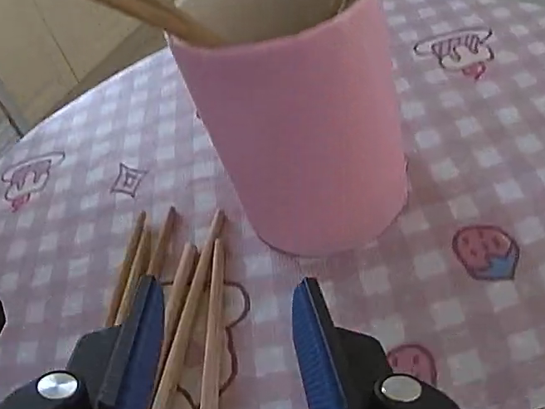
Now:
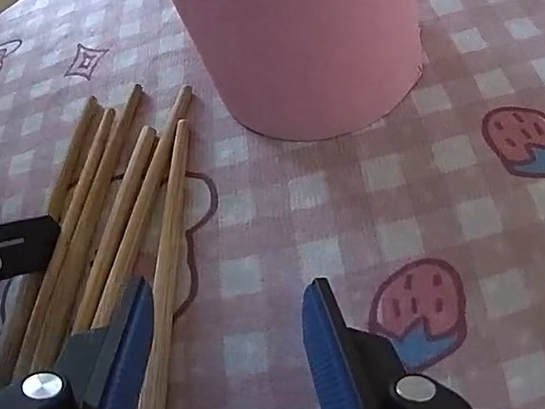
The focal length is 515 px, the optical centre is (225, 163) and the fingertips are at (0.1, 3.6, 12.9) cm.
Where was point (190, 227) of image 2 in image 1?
[229, 323]
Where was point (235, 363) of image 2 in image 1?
out of view
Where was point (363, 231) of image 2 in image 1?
[361, 325]
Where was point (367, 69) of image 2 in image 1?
[362, 204]
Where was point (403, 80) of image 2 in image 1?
[392, 208]
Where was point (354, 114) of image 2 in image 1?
[354, 235]
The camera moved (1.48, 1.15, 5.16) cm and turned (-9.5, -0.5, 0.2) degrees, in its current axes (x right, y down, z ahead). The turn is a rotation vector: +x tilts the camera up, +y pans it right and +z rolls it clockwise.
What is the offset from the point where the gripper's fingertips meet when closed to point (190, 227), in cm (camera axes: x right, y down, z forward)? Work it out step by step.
Same point in image 1: (229, 323)
Lens distortion: small
Without the rotation = (229, 323) rotated by (9.5, 0.5, -0.2) degrees = (234, 233)
Parallax in x = 234 − 190 = 44 px
Pixels from centre = 234 − 225 = 9 px
Depth = (focal length × move right − pixels from centre × move ahead) / parallax = (515 × 1.48 − 9 × 5.16) / 44 = (762.2 − 46.44) / 44 = 715.76 / 44 = 16.3 cm
Right of the camera = (x − centre x) × depth / focal length = (190 − 225) × 16.3 / 515 = -1.1 cm
Down from the camera = (y − centre y) × depth / focal length = (227 − 163) × 16.3 / 515 = 2.0 cm
Offset = (right, down, depth) − fingertips = (-1.1, 2.0, 16.3) − (0.1, 3.6, 12.9) = (-1.2, -1.6, 3.4) cm
If I closed now, would that point be between the fingertips? no
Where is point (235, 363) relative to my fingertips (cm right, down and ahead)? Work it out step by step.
Same point in image 1: out of view, so can't triangulate
Depth ≈ 13.2 cm
Right of the camera ≈ 0.3 cm
Down from the camera ≈ 5.4 cm
Offset = (right, down, depth) − fingertips = (0.3, 5.4, 13.2) − (0.1, 3.6, 12.9) = (0.2, 1.8, 0.3) cm
If I closed now, would that point be between the fingertips? maybe
